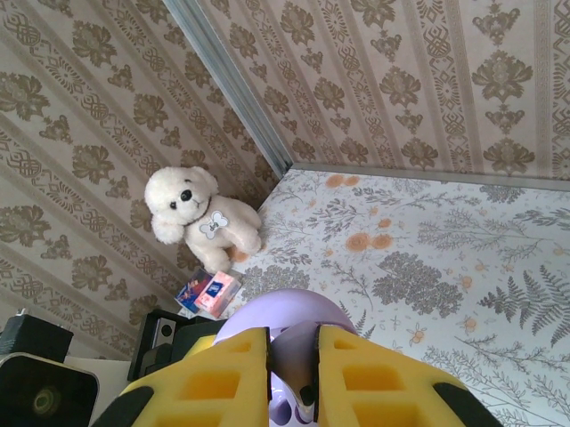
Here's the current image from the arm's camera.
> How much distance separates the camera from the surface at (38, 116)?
52.7 cm.
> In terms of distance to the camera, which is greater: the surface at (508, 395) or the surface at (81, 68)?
The surface at (81, 68).
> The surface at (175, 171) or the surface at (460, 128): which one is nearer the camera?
The surface at (460, 128).
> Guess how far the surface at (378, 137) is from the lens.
65.2 cm.
